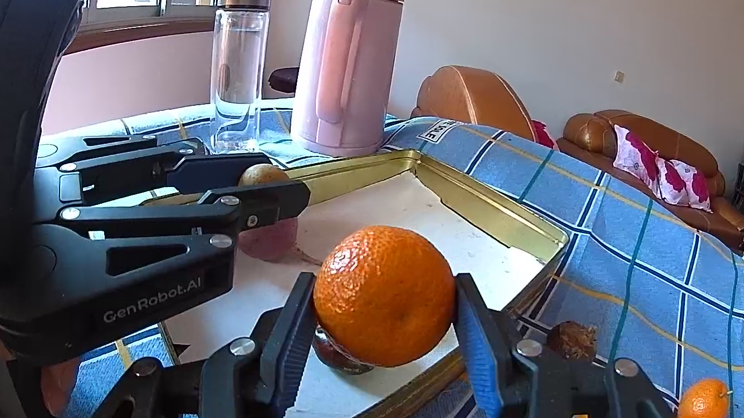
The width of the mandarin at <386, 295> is 44 mm.
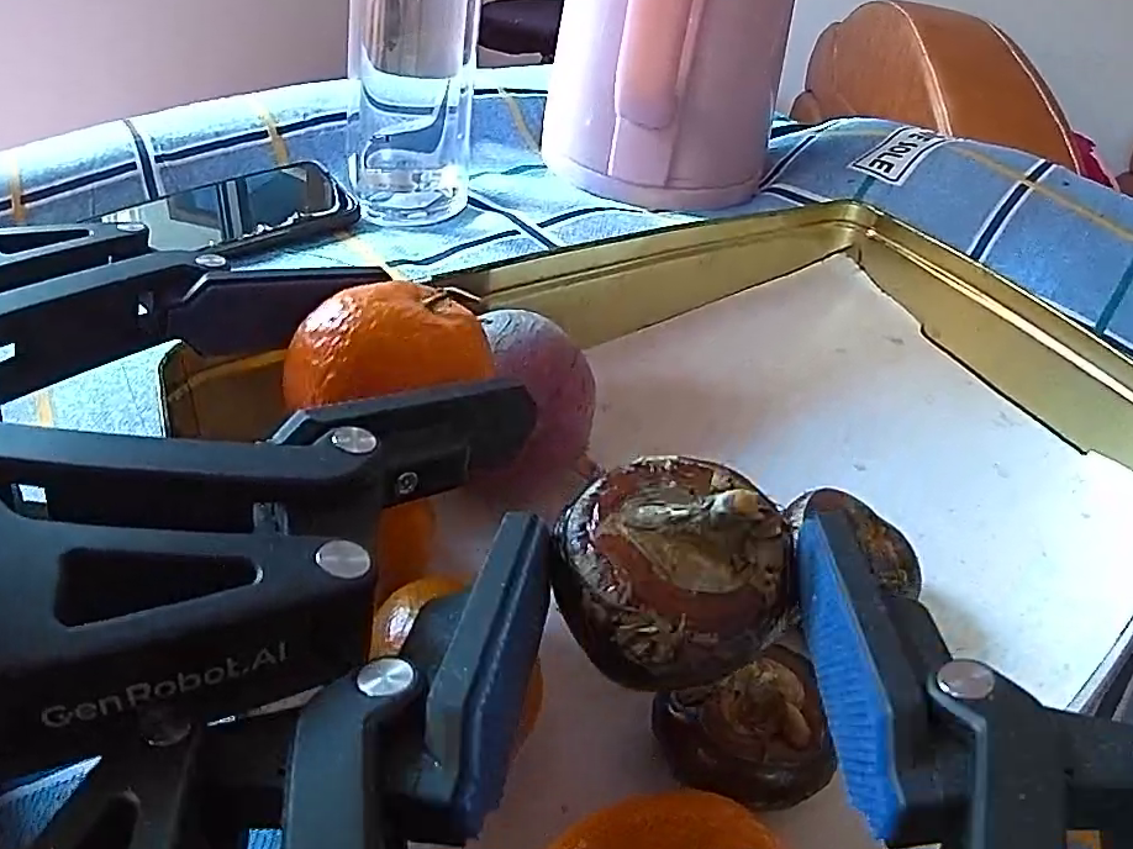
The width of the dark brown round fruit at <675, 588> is 37 mm.
